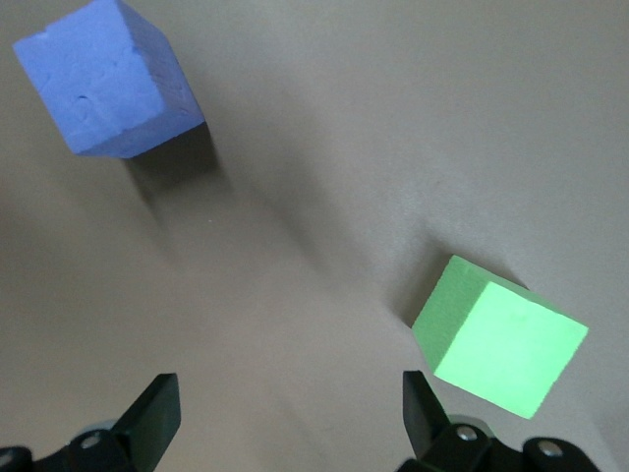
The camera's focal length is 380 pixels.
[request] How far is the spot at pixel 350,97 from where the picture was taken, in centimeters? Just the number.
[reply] 24.1
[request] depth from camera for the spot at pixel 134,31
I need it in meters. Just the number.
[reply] 0.192
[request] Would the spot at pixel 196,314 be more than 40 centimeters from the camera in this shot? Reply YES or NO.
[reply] NO
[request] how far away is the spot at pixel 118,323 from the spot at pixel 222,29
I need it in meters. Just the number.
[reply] 0.214
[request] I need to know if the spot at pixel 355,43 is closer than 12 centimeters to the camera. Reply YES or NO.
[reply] NO
